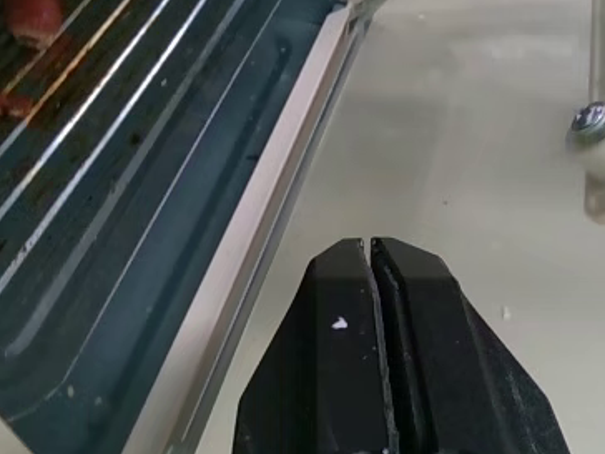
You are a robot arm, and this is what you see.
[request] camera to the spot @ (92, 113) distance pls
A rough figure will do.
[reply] About 22 cm
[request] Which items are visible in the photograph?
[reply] The view contains two black gripper fingers, a pale flat surface, a dark bluish tray-like area with metal bars and reddish items, and a shiny metallic part at the right edge.
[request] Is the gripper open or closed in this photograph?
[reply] Closed, or very nearly so
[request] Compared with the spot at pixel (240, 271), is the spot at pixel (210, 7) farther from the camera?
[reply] Yes
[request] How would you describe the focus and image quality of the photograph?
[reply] The image is somewhat soft and low in detail, with blurring toward the edges.
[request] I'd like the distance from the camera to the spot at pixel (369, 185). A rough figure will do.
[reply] About 28 cm
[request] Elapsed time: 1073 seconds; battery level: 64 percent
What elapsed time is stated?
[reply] 1073 seconds
